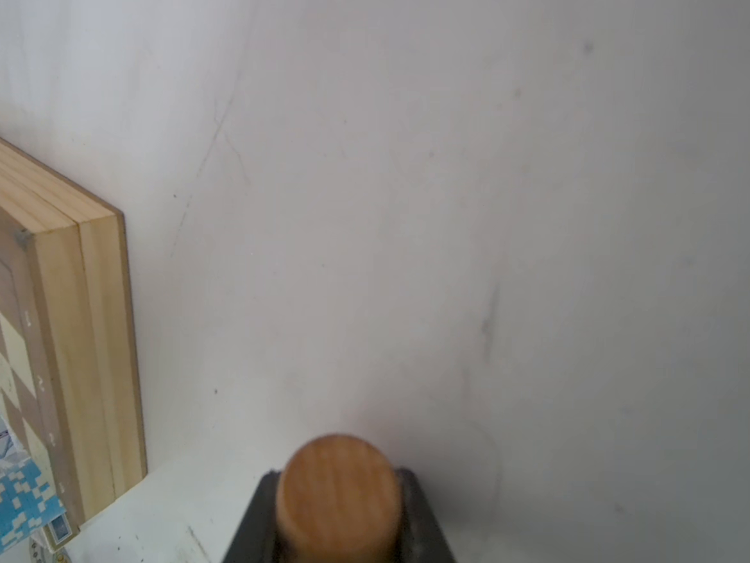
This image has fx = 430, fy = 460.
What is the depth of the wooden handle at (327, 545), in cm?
6.8
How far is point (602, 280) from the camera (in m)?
0.061
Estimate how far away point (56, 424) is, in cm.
15.5
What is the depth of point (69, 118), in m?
0.152
